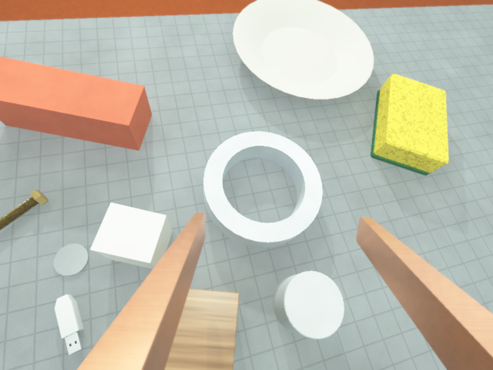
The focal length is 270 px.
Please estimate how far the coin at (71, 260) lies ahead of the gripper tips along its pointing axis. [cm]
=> 3 cm
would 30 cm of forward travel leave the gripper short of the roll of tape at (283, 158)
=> No
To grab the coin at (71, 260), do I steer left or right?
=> Left
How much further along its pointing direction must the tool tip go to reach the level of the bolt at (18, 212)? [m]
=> 0.04 m
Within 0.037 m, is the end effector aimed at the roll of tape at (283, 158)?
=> Yes
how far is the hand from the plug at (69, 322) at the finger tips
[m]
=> 0.16 m
